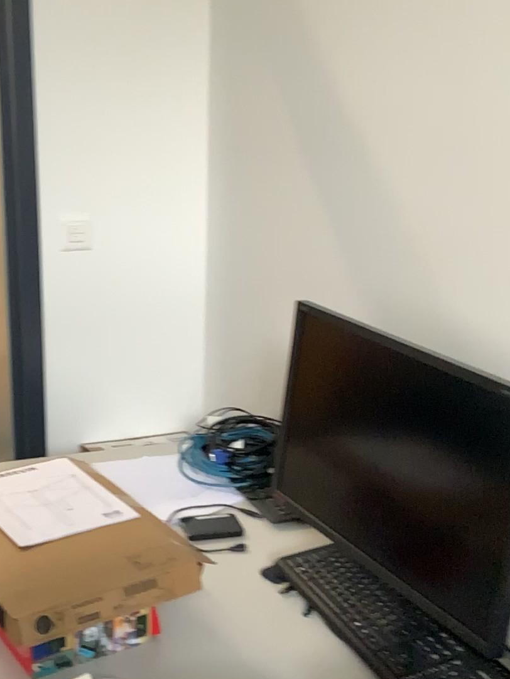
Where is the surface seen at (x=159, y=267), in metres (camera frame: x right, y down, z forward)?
(-0.25, -0.19, 2.59)

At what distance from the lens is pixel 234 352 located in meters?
2.50

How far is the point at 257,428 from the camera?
7.46 ft

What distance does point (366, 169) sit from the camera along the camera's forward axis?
5.99 feet

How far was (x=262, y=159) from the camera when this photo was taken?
2244 mm

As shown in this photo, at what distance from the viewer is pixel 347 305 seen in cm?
193

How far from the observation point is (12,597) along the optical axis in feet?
4.43

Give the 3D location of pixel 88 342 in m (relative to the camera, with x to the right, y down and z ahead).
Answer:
(-0.43, 0.01, 2.58)

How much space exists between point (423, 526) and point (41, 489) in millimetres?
637

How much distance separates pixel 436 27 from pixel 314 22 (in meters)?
0.43

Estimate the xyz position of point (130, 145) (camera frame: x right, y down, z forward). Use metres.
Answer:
(-0.31, -0.48, 2.48)

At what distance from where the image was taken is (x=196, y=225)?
2.60 meters

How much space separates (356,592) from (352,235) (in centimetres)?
66

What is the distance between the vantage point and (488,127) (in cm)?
149

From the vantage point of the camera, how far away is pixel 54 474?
174 centimetres
